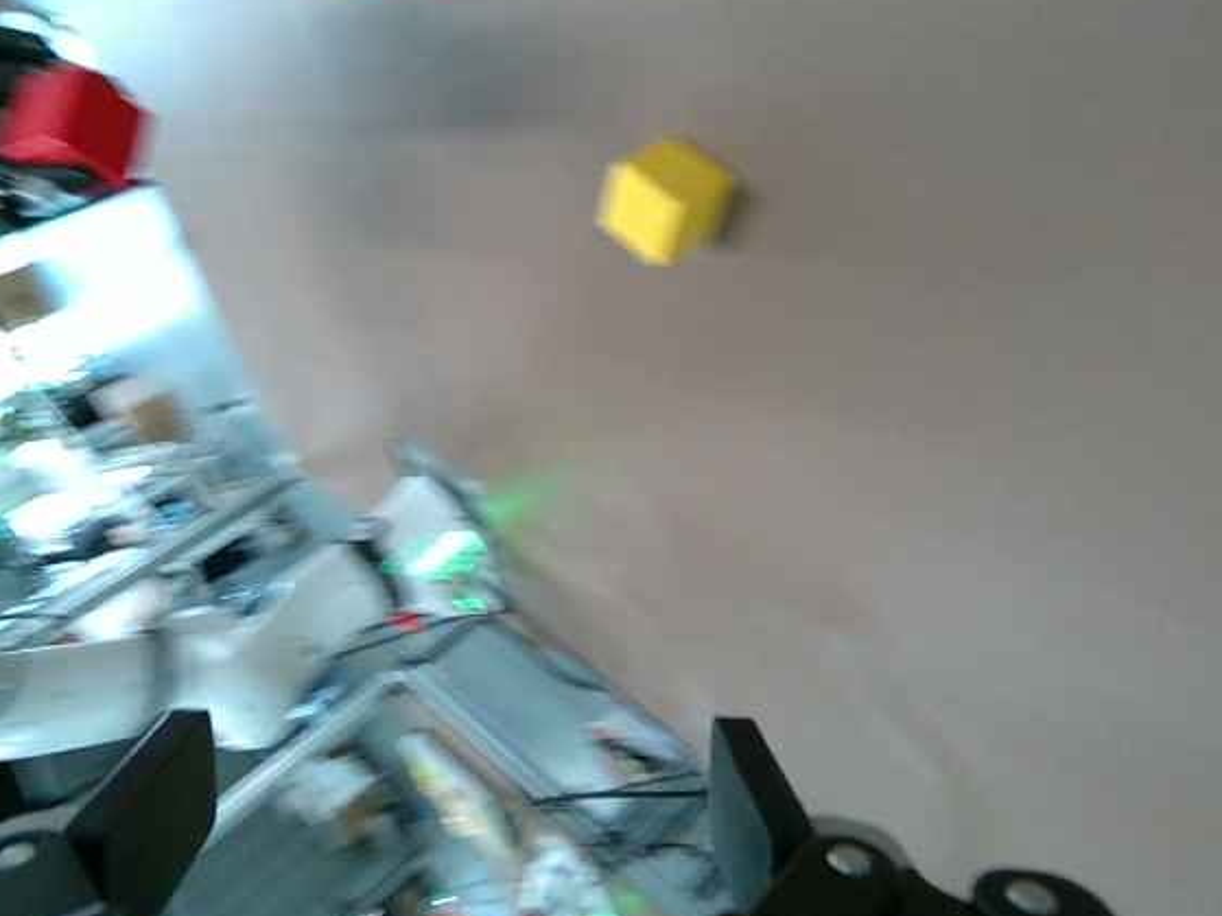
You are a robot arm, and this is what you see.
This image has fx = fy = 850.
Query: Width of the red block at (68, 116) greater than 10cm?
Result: nope
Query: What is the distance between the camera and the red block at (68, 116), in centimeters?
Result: 44.3cm
